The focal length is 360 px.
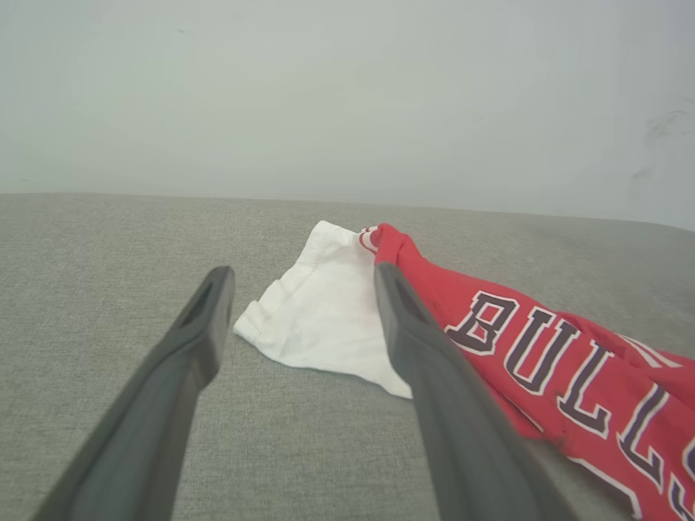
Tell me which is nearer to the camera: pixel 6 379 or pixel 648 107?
pixel 6 379

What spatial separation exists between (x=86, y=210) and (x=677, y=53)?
919 mm

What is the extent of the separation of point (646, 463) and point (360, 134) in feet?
1.675

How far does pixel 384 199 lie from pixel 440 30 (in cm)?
27.1

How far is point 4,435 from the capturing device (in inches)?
6.30

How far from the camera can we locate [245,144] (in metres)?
0.546

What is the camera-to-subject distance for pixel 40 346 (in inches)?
7.95

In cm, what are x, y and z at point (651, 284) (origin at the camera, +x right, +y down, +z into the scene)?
(30.8, 2.5, 37.3)

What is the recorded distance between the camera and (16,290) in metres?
0.234

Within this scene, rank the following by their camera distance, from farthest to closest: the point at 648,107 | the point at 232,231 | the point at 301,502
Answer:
1. the point at 648,107
2. the point at 232,231
3. the point at 301,502

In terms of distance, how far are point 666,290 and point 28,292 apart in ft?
1.860

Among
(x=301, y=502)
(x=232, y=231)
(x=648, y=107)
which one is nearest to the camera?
(x=301, y=502)

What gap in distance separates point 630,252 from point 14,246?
641 mm

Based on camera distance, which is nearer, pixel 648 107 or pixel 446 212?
pixel 446 212

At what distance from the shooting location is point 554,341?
225mm

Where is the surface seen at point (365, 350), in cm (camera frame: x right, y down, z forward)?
(1.1, 5.8, 23.3)

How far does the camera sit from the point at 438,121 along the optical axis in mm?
585

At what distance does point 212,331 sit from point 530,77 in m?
0.667

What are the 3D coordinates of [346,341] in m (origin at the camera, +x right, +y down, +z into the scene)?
(-0.001, 0.054, 0.236)

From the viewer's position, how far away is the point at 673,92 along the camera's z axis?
24.95 inches

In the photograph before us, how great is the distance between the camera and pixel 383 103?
1.807 feet

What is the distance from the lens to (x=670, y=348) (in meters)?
0.292

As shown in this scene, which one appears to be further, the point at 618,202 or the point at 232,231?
the point at 618,202
